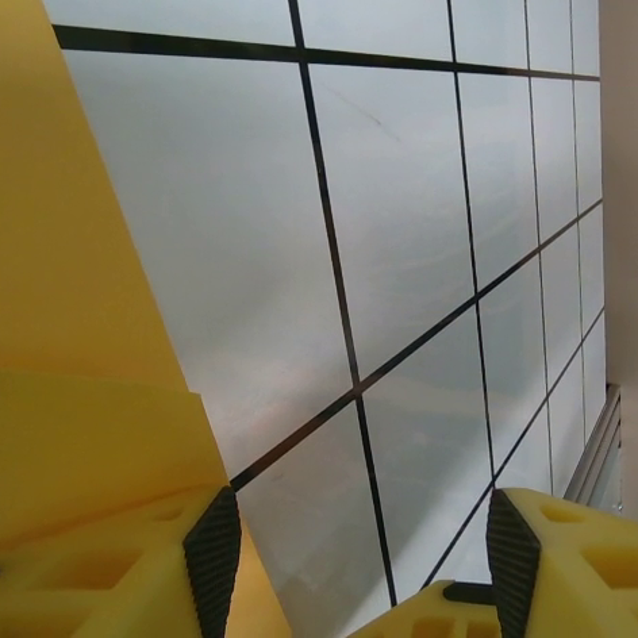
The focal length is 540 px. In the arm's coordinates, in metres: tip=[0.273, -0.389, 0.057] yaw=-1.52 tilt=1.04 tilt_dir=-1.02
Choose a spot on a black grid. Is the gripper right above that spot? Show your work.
Black grid: pixel (92, 39)
Spot straight below the gripper: (188, 464)
Offset right in the image: about -0.022 m
Offset up in the image: about 0.084 m
Image right, in the arm's axes = (cos(yaw), sin(yaw)) = (cos(-1.52), sin(-1.52)) = (0.051, -0.999)
Image up, in the arm's axes = (-sin(yaw), cos(yaw)) = (0.999, 0.051)
Move = offset right * image right + offset up * image up = -0.022 * (0.051, -0.999) + 0.084 * (0.999, 0.051) = (0.083, 0.026) m
Target = tip + move = (0.273, -0.389) + (0.083, 0.026) = (0.356, -0.363) m
Distance to move = sqrt(0.083^2 + 0.026^2) = 0.087 m
Lined up (within 0.02 m)? 0.087 >= 0.02, so no
